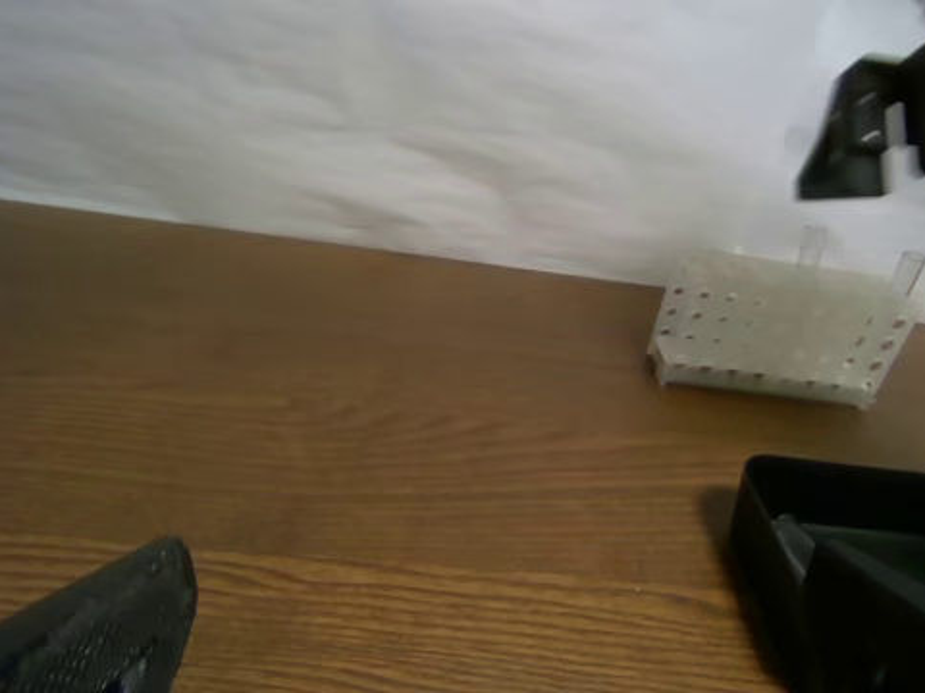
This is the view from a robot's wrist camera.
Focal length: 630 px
(1) Which way is the white perforated rack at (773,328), left or right of the gripper jaws? Answer in a sentence.
Solution: The white perforated rack is positioned to the gripper's right.
(2) How far to go forward till I'm level with the white perforated rack? Answer in inches. Answer in a sentence.
Solution: The along-axis distance from the fingertips to the white perforated rack works out to 14.2 inches.
